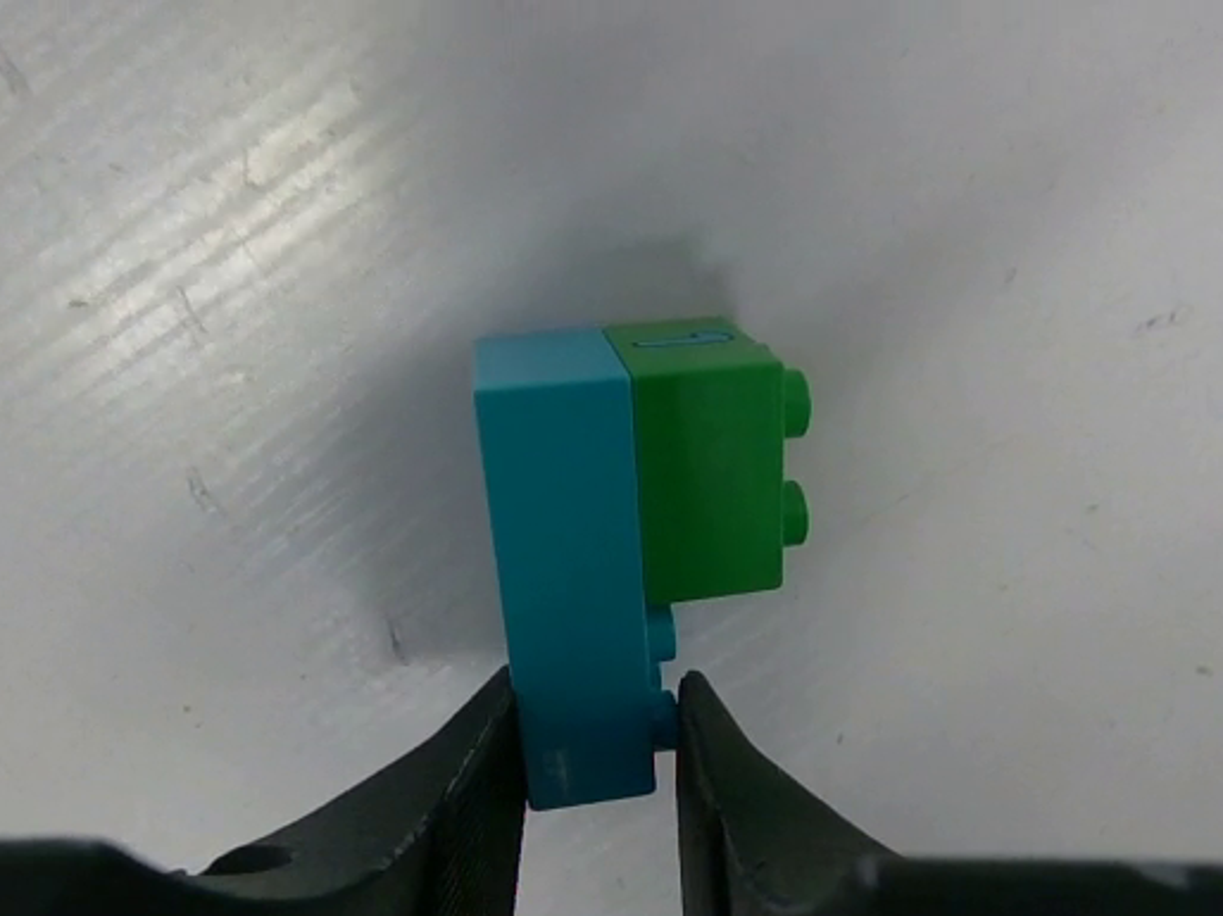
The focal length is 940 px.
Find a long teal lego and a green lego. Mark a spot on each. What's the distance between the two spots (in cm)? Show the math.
Long teal lego: at (550, 391), depth ≈ 11.2 cm
Green lego: at (719, 405), depth ≈ 11.9 cm
Difference in the image plane ≈ 2.1 cm
Depth difference = 11.9 - 11.2 = 0.7 cm
Straight-line distance = √(difference in the image plane² + depth difference²) = √(2.1² + 0.7²) = 2.2 cm
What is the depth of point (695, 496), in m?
0.124
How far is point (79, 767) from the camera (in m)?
0.163
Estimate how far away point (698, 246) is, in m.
0.144
